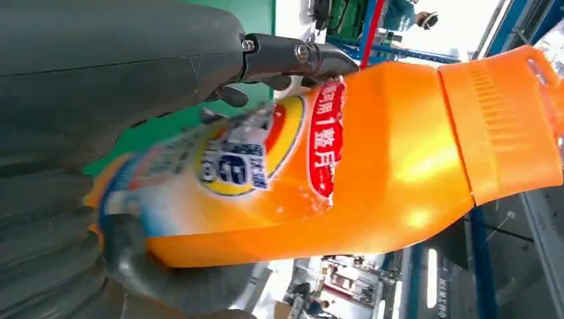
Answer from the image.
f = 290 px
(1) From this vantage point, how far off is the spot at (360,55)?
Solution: The depth is 245.1 cm.
